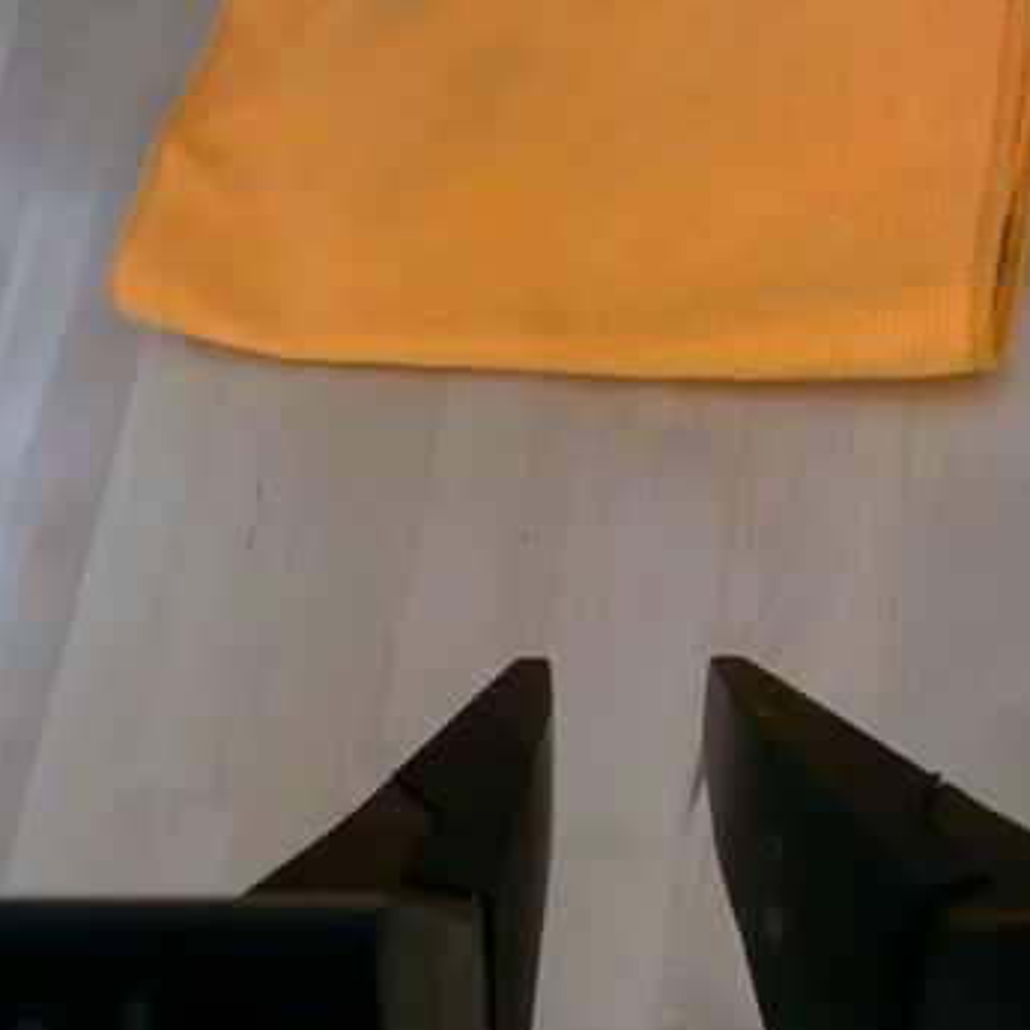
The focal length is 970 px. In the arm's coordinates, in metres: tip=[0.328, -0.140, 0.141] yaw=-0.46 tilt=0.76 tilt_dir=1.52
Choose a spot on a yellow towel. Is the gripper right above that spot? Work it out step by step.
Yellow towel: at (616, 189)
Where the gripper would land: (780, 810)
Gap right in the image ≈ -0.032 m
Gap up in the image ≈ 0.185 m
Image right, in the arm's axes = (cos(yaw), sin(yaw)) = (cos(-0.46), sin(-0.46)) = (0.896, -0.444)
Image up, in the arm's axes = (-sin(yaw), cos(yaw)) = (0.444, 0.896)
Move = gap right * image right + gap up * image up = -0.032 * (0.896, -0.444) + 0.185 * (0.444, 0.896) = (0.053, 0.180) m
Goal = tip + move = (0.328, -0.140) + (0.053, 0.180) = (0.381, 0.040) m
Length of the move = sqrt(0.053^2 + 0.180^2) = 0.188 m
Lined up (within 0.02 m)? 0.188 >= 0.02, so no
